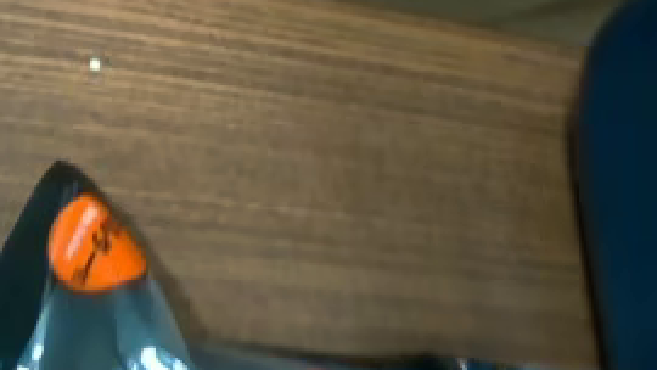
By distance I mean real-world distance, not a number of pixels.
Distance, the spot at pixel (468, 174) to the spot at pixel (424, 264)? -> 3.1 cm
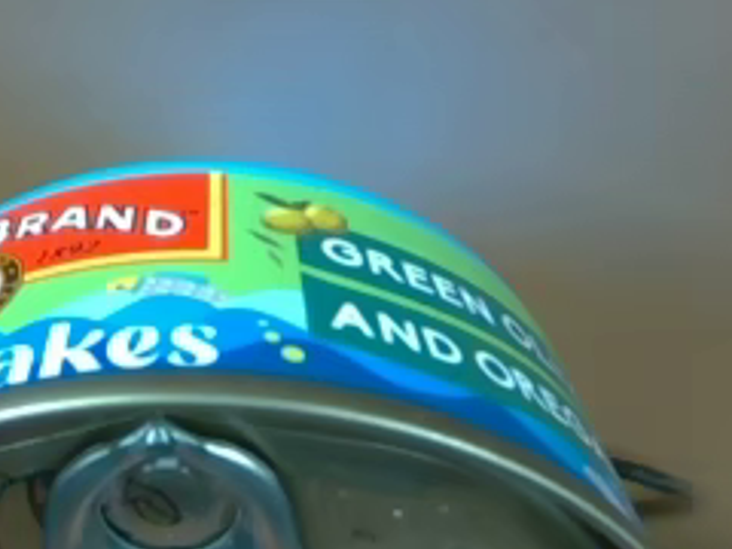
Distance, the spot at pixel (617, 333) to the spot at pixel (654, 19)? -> 9.8 cm
